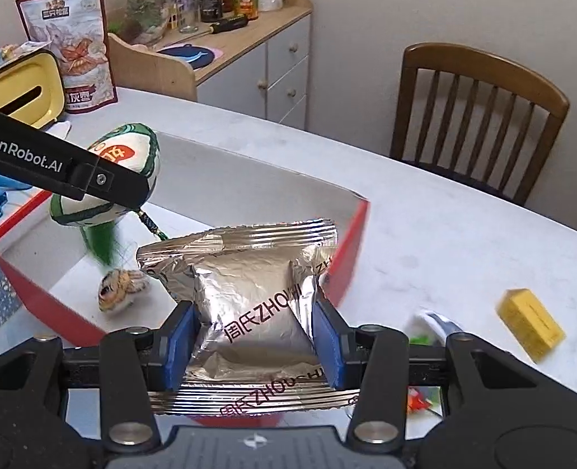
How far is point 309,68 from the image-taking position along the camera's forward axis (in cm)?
122.1

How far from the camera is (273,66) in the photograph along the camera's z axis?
38.20 inches

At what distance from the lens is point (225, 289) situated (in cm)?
13.9

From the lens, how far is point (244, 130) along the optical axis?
24.53 inches

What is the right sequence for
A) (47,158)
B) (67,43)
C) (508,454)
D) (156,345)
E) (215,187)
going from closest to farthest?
(508,454), (156,345), (47,158), (215,187), (67,43)

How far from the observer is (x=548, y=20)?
0.822 m

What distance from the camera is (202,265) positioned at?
14.6cm

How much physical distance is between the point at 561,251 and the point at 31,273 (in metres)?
0.627

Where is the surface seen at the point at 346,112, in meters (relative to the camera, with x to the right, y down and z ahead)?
(0.185, -0.381, 1.275)

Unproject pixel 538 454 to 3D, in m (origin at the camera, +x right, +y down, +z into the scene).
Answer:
(0.038, 0.033, 0.048)

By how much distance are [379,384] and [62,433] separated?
0.055m

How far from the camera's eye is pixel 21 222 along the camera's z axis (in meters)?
0.328

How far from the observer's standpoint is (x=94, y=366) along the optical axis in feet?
0.271

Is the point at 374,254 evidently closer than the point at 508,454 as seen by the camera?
No

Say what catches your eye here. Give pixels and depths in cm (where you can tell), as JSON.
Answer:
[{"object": "snack bag", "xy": [68, 50], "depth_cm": 57.3}, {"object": "small patterned charm", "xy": [121, 285], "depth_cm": 37.1}, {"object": "box", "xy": [351, 251]}, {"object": "silver foil snack packet", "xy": [253, 301], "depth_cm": 13.7}]

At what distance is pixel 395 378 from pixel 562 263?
505 mm

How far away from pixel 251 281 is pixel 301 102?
1177 mm

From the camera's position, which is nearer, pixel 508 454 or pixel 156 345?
pixel 508 454
